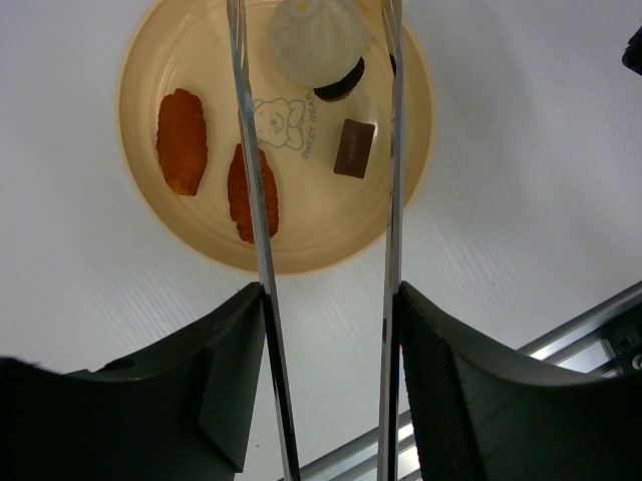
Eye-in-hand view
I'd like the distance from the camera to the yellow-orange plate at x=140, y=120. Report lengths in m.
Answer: 0.249 m
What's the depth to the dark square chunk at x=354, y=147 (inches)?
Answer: 10.0 in
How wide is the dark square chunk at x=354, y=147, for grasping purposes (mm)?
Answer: 20 mm
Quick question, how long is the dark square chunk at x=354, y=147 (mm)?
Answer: 35 mm
